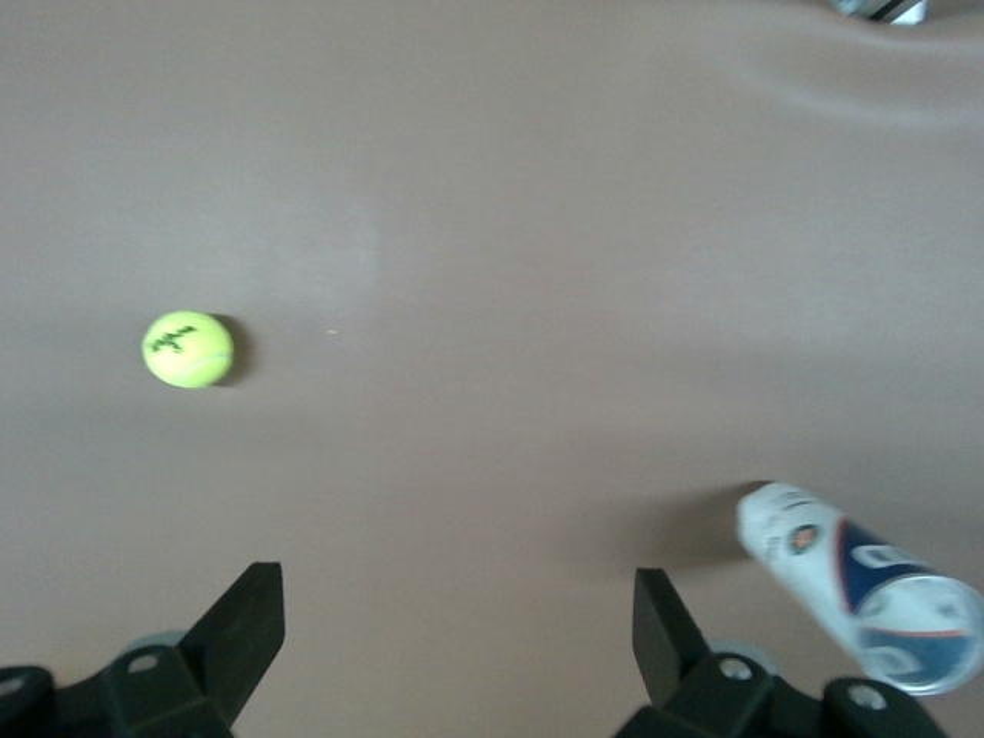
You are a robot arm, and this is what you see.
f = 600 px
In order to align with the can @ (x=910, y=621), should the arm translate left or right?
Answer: Easy: right.
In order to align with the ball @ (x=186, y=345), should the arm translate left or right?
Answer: Easy: left.
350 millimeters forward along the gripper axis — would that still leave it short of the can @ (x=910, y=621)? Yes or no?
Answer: no
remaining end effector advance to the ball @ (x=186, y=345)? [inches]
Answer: 13.6 inches from the fingertips.
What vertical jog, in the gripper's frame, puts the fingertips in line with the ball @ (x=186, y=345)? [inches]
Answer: Shift 2.3 inches up.
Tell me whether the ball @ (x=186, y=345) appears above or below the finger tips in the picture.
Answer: In the picture, the ball @ (x=186, y=345) is above the finger tips.
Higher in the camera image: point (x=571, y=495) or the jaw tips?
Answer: Point (x=571, y=495) is higher in the camera image.
